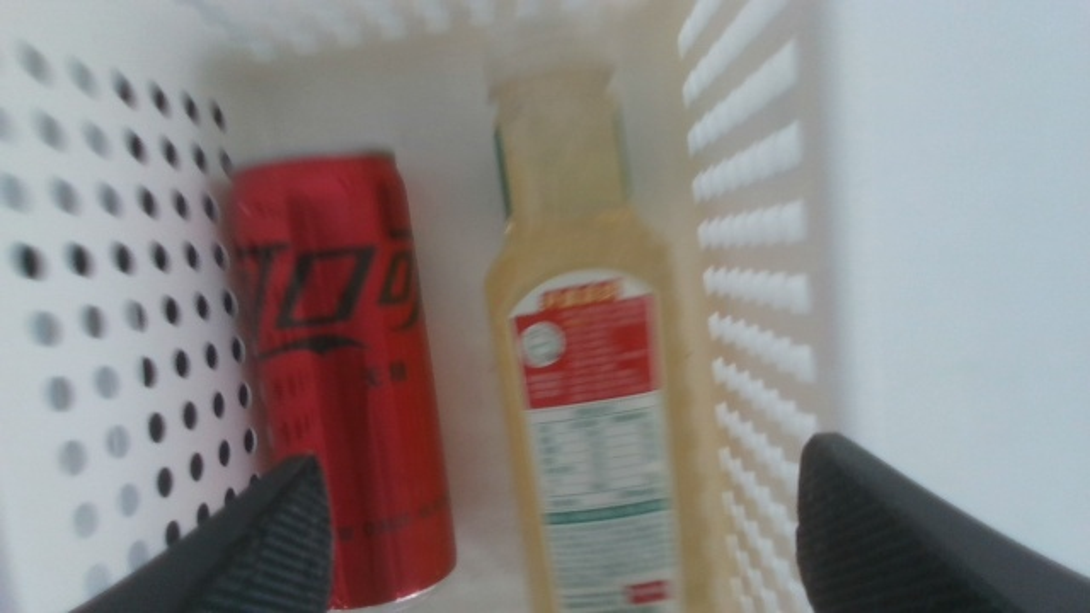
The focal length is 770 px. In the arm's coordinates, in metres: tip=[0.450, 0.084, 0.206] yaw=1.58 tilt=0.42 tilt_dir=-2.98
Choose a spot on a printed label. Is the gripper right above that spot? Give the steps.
Printed label: at (596, 375)
Where the gripper would land: (590, 423)
Error right in the picture ≈ 0.003 m
Error up in the picture ≈ 0.013 m
Picture right, in the arm's axes = (cos(yaw), sin(yaw)) = (cos(1.58), sin(1.58)) = (-0.009, 1.000)
Picture up, in the arm's axes = (-sin(yaw), cos(yaw)) = (-1.000, -0.009)
Move = error right · picture right + error up · picture up = 0.003 · (-0.009, 1.000) + 0.013 · (-1.000, -0.009) = (-0.013, 0.003) m
New position = tip + move = (0.450, 0.084) + (-0.013, 0.003) = (0.437, 0.087) m
Distance to move = √((-0.013)² + 0.003²) = 0.013 m
Lined up (within 0.02 m)? 0.013 < 0.02, so yes
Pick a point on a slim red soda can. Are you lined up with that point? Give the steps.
Slim red soda can: at (349, 365)
Where the gripper would land: (590, 423)
Error right in the picture ≈ -0.069 m
Error up in the picture ≈ 0.019 m
Picture right, in the arm's axes = (cos(yaw), sin(yaw)) = (cos(1.58), sin(1.58)) = (-0.009, 1.000)
Picture up, in the arm's axes = (-sin(yaw), cos(yaw)) = (-1.000, -0.009)
Move = error right · picture right + error up · picture up = -0.069 · (-0.009, 1.000) + 0.019 · (-1.000, -0.009) = (-0.018, -0.069) m
New position = tip + move = (0.450, 0.084) + (-0.018, -0.069) = (0.432, 0.015) m
Distance to move = √((-0.018)² + (-0.069)²) = 0.071 m
Lined up (within 0.02 m)? 0.071 ≥ 0.02, so no
